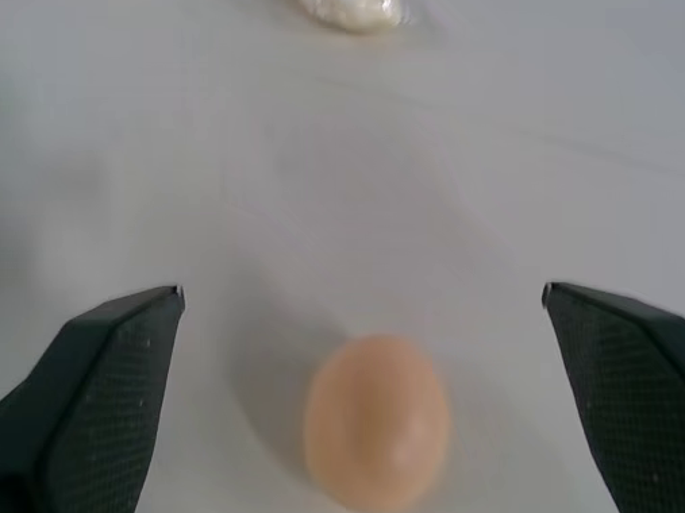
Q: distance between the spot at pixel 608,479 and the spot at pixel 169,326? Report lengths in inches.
3.0 in
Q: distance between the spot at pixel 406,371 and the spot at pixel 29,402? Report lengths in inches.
4.1 in
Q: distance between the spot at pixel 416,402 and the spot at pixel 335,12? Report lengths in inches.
10.0 in
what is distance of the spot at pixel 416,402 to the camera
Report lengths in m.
0.145 m
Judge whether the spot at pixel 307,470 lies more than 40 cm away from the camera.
No
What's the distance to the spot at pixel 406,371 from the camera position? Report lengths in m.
0.149 m
